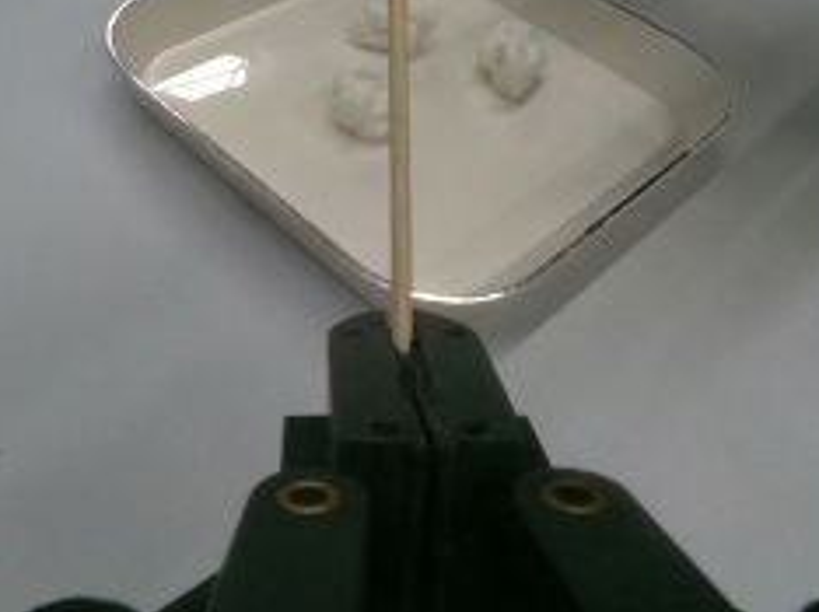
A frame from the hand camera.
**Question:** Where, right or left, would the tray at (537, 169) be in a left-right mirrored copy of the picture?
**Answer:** left

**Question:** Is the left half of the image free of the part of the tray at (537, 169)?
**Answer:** yes

